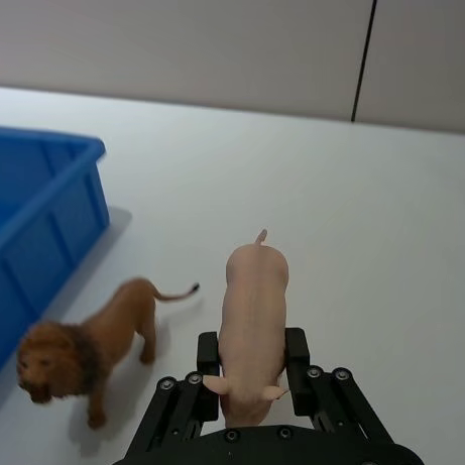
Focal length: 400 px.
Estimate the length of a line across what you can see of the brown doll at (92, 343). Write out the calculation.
Physical span ≈ 7.9 cm
Edge pixels: (45, 403), (144, 279)
Span in pixels = √((144 − 45)² + (403 − 279)²) = 159 px
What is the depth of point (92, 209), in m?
0.299
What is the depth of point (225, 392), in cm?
14.9
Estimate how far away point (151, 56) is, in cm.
48.4
